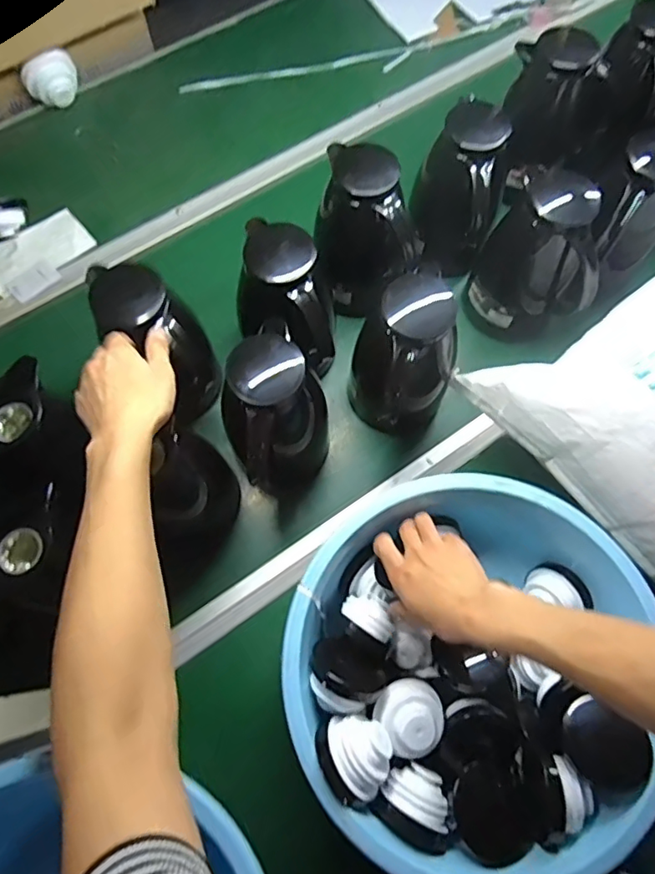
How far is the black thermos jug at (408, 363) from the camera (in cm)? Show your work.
Opposite edges: (432, 273), (379, 432)
Real size ≈ 20.3 cm
Apparent size = √((432 - 379)² + (432 - 273)²) = 168 px
Focal length ≈ 550 px
Depth = focal length · real size / apparent size = 550 · 20.3 / 168 = 66.5 cm
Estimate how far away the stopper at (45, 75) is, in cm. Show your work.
Opposite edges: (55, 48), (56, 108)
Real size ≈ 10.1 cm
Apparent size = √((56 - 55)² + (108 - 48)²) = 60 px
Depth = focal length · real size / apparent size = 550 · 10.1 / 60 = 92.6 cm
